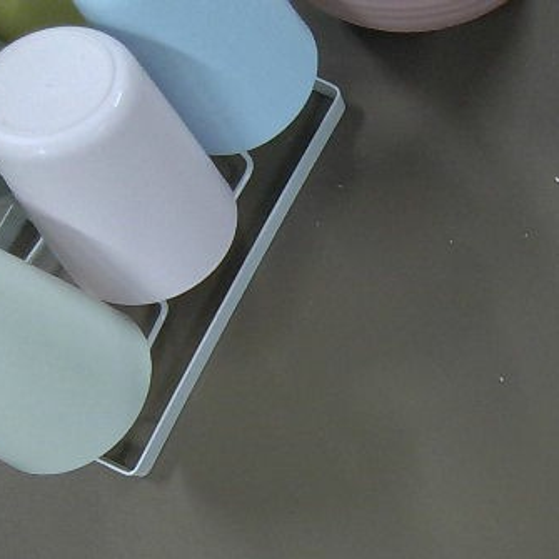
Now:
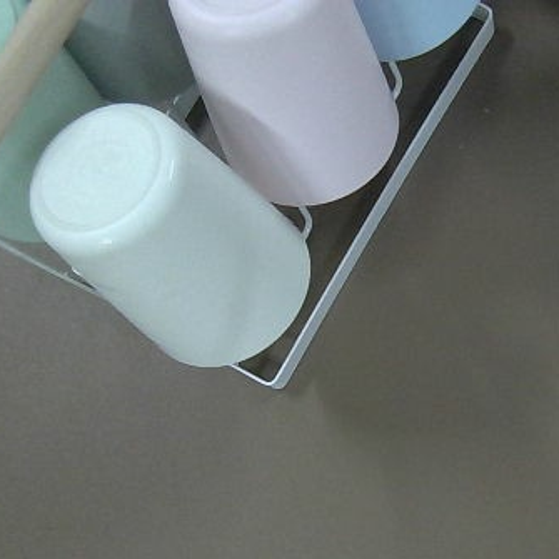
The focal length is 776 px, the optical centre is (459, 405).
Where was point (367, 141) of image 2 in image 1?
[204, 235]
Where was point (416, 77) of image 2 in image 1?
[269, 157]
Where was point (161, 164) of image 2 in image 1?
out of view
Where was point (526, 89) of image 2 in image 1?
[379, 163]
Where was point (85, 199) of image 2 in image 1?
out of view
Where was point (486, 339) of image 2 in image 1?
[351, 413]
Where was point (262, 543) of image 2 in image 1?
out of view
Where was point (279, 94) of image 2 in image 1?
[97, 203]
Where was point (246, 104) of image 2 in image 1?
[64, 214]
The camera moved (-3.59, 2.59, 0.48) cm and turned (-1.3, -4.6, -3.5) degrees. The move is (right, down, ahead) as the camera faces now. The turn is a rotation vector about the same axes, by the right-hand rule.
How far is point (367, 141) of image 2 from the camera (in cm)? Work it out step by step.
Match in image 1: (204, 235)
Lens distortion: small
Without the rotation = (204, 235) rotated by (1.3, 4.6, 3.5) degrees = (281, 207)
Parallax in x = 281 - 367 = -86 px
Pixels from centre = 281 - 459 = -178 px
Depth = (focal length × move right - pixels from centre × move ahead) / parallax = (776 × (-3.59) - (-178) × 0.48) / (-86) = (-2785.84 - (-85.44)) / (-86) = -2700.4 / (-86) = 31.4 cm
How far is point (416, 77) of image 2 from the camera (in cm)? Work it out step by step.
Match in image 1: (269, 157)
Lens distortion: small
Without the rotation = (269, 157) rotated by (1.3, 4.6, 3.5) degrees = (348, 132)
Parallax in x = 348 - 416 = -68 px
Pixels from centre = 348 - 459 = -111 px
Depth = (focal length × move right - pixels from centre × move ahead) / parallax = (776 × (-3.59) - (-111) × 0.48) / (-68) = (-2785.84 - (-53.28)) / (-68) = -2732.56 / (-68) = 40.2 cm
